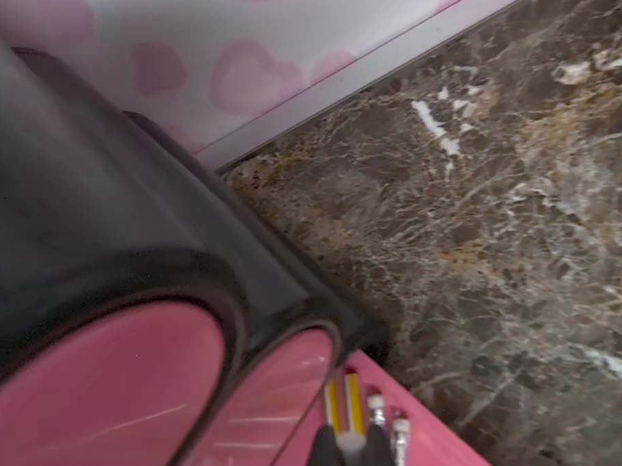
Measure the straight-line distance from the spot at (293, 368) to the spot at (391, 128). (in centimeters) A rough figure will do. 16 centimetres
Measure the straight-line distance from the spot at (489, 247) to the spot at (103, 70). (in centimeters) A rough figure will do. 22 centimetres
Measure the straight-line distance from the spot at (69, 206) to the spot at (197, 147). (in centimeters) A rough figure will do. 25 centimetres
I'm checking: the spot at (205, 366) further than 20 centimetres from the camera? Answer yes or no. no
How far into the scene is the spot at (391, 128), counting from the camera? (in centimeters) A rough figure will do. 25 centimetres
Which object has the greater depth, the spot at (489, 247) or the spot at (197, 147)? the spot at (197, 147)
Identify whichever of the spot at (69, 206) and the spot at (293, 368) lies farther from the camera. the spot at (293, 368)
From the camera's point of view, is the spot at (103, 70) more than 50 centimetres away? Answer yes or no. no
